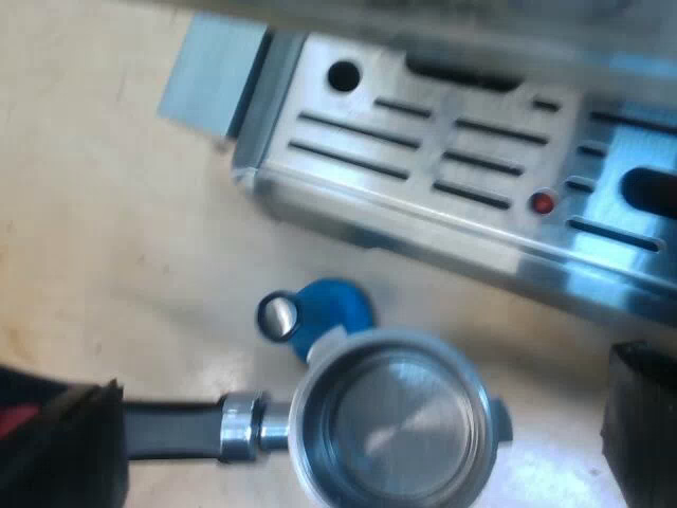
From the camera, how far is point (321, 246)? Round it. Write numbers in words.
=> thirty-seven centimetres
From the camera, how far is the espresso machine at (455, 180)? Round it. Write numbers in words.
=> twenty-nine centimetres
From the camera, how far is point (242, 417)? Round it. Write numbers in words.
=> twenty-two centimetres
From the camera, how far is point (215, 387)? Round it. Write numbers in words.
=> thirty-eight centimetres
